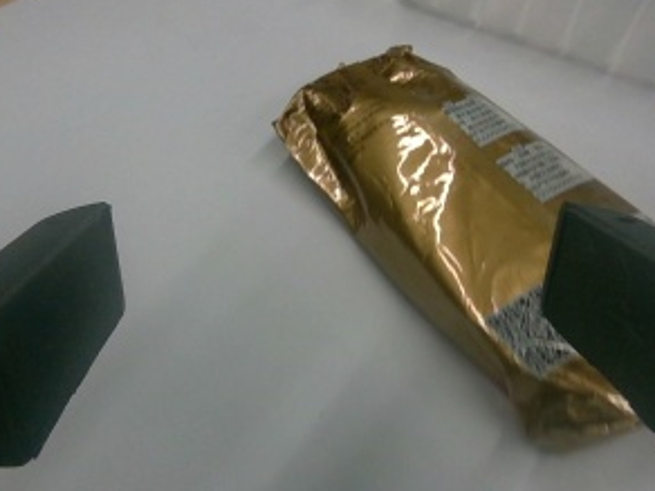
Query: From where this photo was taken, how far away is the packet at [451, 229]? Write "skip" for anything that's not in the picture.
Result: ~16.5cm
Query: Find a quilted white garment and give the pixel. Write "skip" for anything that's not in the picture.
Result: skip
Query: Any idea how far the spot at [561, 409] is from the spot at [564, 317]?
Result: ~5.9cm
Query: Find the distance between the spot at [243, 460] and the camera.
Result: ~14.6cm
